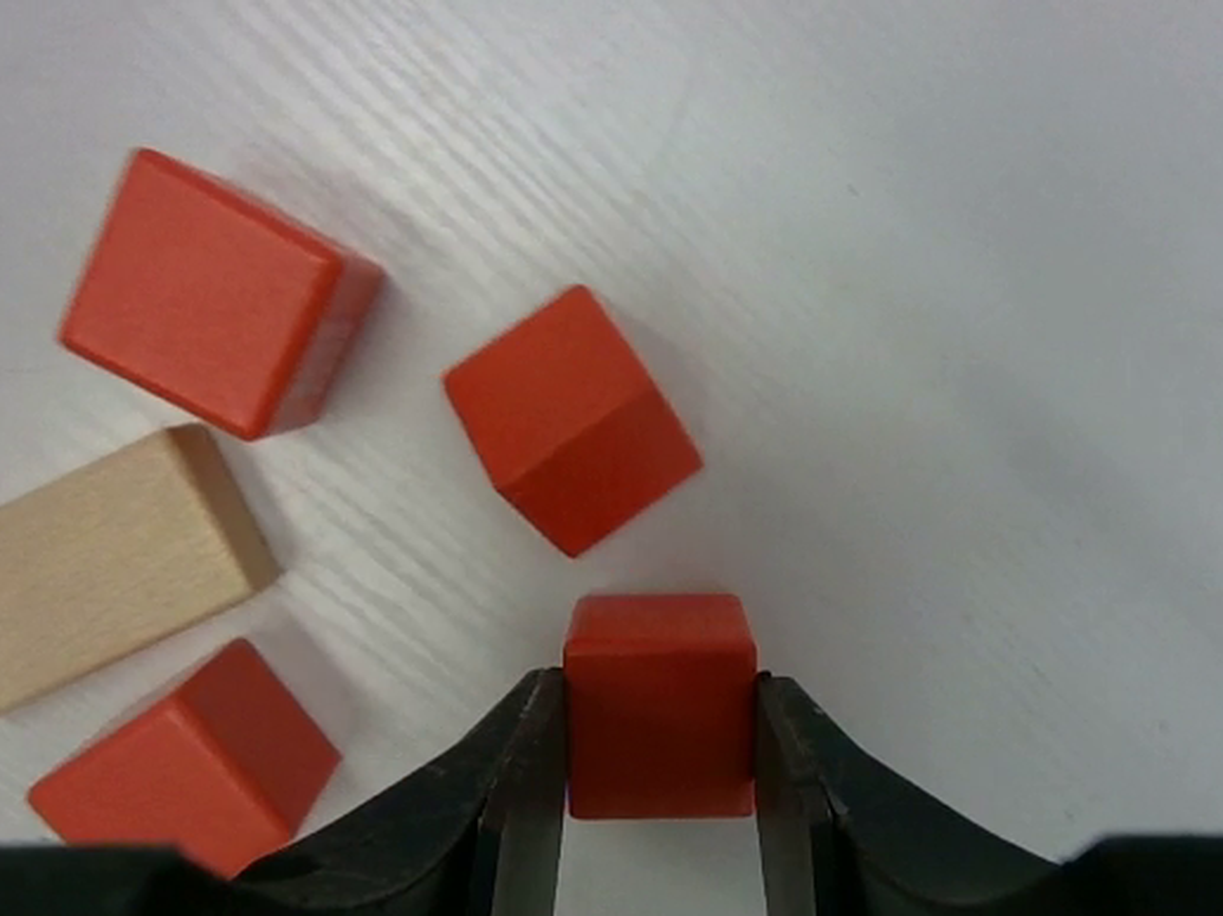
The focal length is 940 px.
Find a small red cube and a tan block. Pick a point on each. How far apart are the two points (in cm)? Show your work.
Small red cube: at (661, 697), depth ≈ 14.1 cm
Tan block: at (88, 576), depth ≈ 14.7 cm
Gap across the image ≈ 9.3 cm
Depth gap = 14.7 − 14.1 = 0.6 cm
Straight-line distance = √(gap across the image² + depth gap²) = √(9.3² + 0.6²) = 9.3 cm
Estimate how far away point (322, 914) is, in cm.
4.7
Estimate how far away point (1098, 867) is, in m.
0.036
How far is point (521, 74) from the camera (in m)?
0.148
